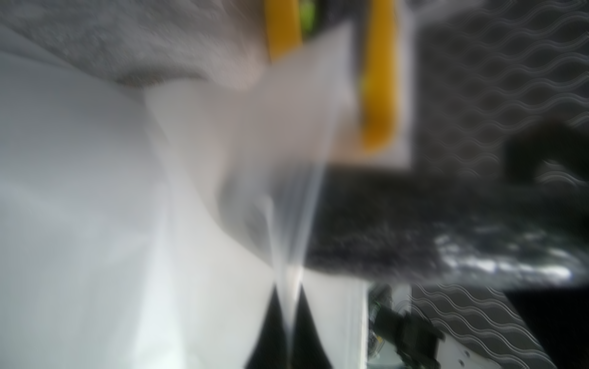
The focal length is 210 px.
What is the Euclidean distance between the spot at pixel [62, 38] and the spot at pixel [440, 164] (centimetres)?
80.9

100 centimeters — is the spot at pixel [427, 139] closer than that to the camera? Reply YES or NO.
YES

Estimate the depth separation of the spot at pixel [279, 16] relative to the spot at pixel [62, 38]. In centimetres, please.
8.5

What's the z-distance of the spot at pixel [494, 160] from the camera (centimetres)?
55.4

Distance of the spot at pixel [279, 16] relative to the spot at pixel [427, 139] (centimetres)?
63.5

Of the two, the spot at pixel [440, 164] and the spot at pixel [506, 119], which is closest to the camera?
spot at pixel [506, 119]

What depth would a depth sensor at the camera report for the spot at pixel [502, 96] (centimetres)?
53.9

